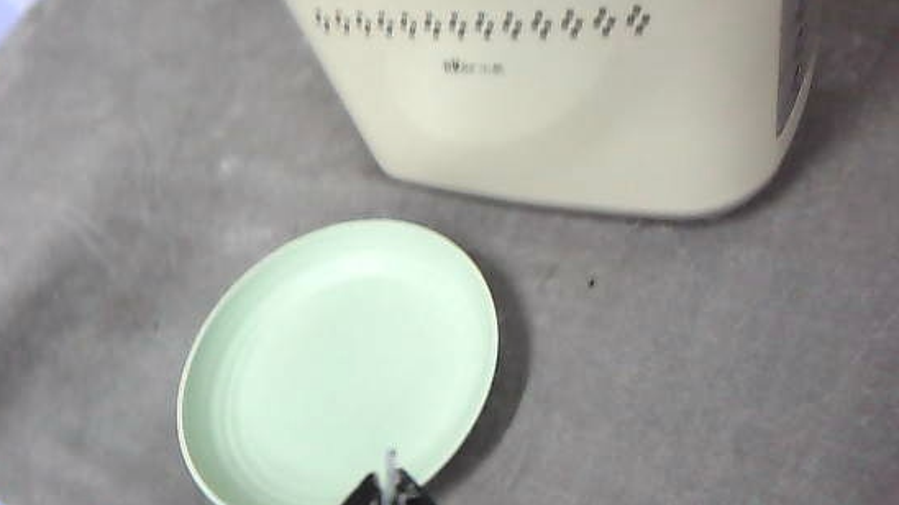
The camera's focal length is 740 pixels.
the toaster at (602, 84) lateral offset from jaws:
9.5 centimetres to the right.
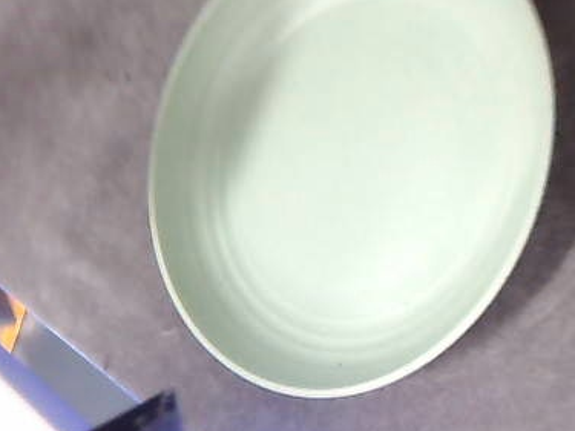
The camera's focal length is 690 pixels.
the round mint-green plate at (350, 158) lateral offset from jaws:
1.7 centimetres to the left.
